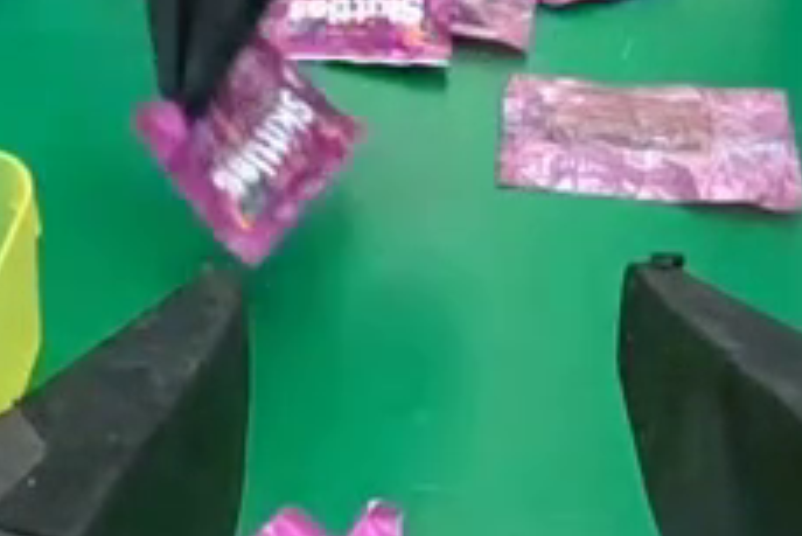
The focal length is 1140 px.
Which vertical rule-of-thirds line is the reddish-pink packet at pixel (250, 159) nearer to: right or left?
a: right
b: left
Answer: b
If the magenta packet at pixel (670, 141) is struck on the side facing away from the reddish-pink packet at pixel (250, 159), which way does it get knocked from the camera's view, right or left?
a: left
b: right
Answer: a
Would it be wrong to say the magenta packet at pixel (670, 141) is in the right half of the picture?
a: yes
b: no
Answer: b
